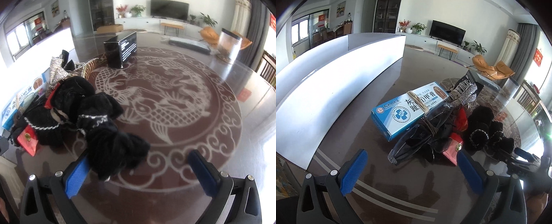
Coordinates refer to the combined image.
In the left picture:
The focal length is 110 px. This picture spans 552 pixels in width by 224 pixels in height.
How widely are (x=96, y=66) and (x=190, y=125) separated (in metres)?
0.222

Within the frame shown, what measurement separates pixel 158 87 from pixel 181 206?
16.6 centimetres

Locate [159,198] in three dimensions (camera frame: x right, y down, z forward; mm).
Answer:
(20, 83, 82)

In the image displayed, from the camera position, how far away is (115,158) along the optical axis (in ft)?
0.276

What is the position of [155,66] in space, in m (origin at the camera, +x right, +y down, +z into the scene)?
(0.035, -0.094, 0.214)

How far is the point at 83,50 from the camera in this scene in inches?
12.63

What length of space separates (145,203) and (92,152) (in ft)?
0.232

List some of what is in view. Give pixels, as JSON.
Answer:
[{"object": "black fluffy hair ties", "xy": [109, 138]}]

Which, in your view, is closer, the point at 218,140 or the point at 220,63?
the point at 218,140

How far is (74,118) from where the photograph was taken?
0.117 meters

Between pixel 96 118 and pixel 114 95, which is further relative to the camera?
pixel 114 95

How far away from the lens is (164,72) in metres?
0.200

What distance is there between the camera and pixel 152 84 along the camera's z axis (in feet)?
0.582

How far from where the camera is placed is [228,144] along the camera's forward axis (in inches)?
4.25

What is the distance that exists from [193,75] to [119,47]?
15.1 cm

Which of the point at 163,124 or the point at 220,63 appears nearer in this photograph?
the point at 163,124

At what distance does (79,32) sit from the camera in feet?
9.327

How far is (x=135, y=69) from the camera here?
0.209 metres
